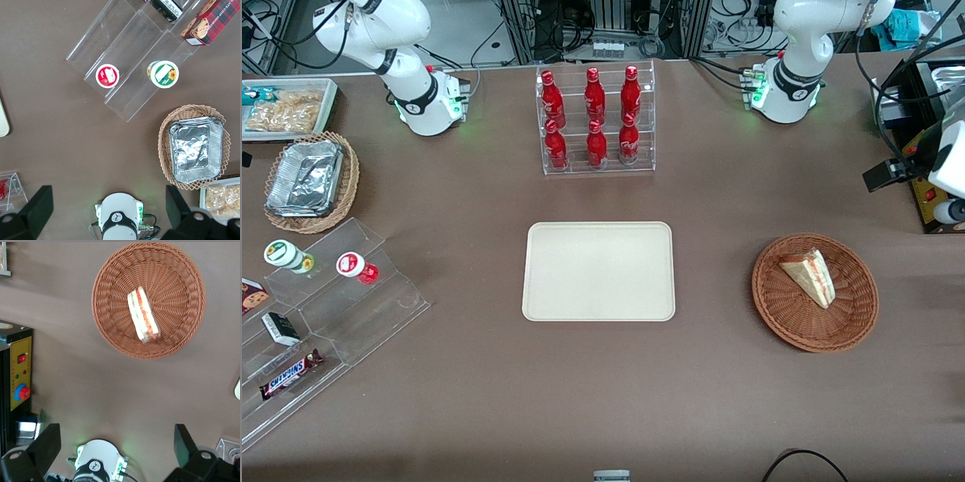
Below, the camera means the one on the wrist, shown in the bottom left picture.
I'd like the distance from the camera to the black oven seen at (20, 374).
About 24.9in.
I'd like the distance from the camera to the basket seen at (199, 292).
About 18.2in.
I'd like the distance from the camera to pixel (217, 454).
About 25.9in.
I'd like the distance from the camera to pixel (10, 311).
About 25.4in.
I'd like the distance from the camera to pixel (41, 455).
About 4.7in.
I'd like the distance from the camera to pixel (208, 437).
About 25.7in.
